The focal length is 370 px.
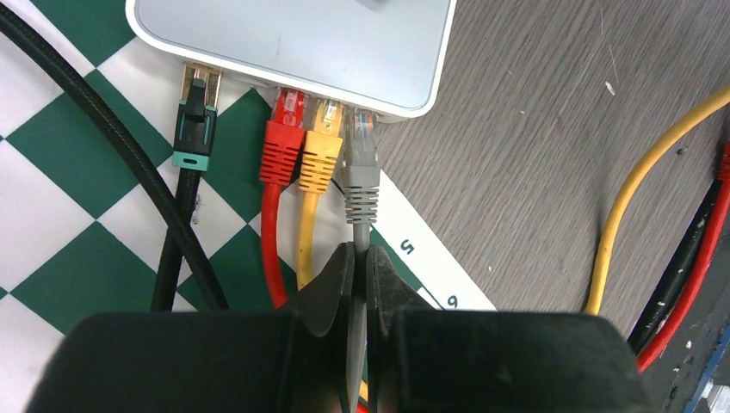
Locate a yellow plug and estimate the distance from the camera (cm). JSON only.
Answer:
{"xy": [319, 151], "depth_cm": 13.7}

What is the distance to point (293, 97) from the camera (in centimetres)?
13.2

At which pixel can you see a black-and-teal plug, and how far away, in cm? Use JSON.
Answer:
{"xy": [194, 130], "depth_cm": 12.8}

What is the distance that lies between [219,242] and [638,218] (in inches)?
8.57

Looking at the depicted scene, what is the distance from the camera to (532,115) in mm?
178

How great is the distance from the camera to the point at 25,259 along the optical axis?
0.127 m

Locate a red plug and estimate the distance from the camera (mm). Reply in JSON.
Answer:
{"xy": [282, 147], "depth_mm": 135}

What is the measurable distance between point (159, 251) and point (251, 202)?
38 millimetres

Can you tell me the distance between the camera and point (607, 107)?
190 millimetres

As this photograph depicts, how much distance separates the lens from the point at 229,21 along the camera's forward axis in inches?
4.55

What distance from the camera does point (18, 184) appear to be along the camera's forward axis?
0.406ft

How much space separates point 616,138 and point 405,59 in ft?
0.440

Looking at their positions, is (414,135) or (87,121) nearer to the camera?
(87,121)

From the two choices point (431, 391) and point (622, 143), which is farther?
point (622, 143)

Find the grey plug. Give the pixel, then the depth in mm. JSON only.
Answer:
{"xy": [361, 175], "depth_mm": 136}

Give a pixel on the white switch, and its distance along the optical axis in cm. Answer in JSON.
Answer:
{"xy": [293, 43], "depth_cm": 12.2}

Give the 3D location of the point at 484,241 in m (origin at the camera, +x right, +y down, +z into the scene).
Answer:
(0.057, 0.016, 0.178)

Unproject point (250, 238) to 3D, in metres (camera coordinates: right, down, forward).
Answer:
(-0.045, 0.012, 0.147)

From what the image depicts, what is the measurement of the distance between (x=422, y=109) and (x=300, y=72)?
46mm

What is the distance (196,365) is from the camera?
0.031 metres

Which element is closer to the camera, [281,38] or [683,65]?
[281,38]

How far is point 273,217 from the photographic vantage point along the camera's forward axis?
0.143m
